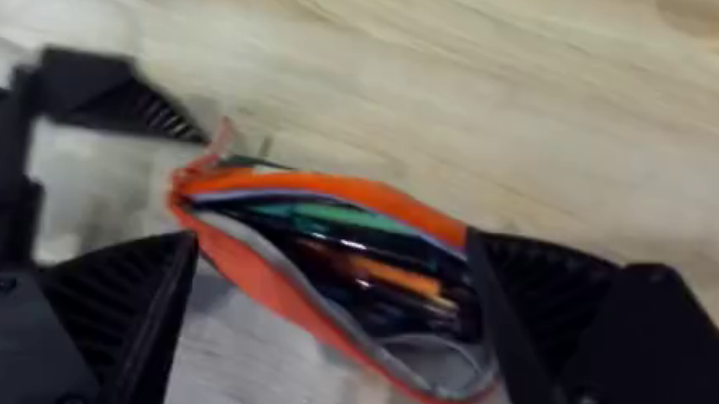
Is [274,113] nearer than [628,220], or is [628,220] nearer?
[628,220]

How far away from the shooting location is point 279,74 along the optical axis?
434mm

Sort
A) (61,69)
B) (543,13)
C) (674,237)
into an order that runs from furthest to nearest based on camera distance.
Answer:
(543,13), (674,237), (61,69)

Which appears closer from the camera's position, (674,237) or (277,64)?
(674,237)

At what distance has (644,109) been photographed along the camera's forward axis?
395mm

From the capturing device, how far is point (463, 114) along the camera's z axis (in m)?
0.411

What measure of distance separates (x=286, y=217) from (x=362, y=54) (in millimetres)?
146

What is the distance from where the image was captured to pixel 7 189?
1.012 feet

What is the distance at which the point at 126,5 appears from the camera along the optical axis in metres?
0.460

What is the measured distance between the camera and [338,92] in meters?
0.426

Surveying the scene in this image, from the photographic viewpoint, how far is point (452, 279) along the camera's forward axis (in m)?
0.360

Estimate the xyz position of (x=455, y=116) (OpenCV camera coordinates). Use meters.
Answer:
(0.065, -0.059, 0.411)

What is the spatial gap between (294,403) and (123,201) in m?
0.194

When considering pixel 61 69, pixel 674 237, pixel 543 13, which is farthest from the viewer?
pixel 543 13

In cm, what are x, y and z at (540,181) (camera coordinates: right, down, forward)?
(11.8, -1.4, 39.7)

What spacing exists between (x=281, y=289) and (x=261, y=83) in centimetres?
17.0

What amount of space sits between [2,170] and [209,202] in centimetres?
10.9

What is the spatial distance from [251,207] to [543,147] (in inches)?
7.74

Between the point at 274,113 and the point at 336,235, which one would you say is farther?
the point at 274,113

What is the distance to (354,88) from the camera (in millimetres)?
424

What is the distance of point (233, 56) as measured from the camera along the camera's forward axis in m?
0.441

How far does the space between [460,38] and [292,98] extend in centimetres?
12.5

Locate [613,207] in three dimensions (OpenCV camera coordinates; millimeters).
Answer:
(161, 3, 389)
